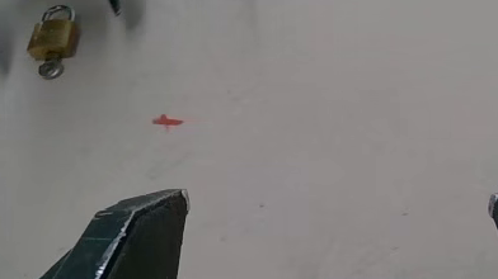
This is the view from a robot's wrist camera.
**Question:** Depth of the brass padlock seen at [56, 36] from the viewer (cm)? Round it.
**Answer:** 28cm.

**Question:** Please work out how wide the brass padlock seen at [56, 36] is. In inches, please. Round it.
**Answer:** About 1in, judging by the image.

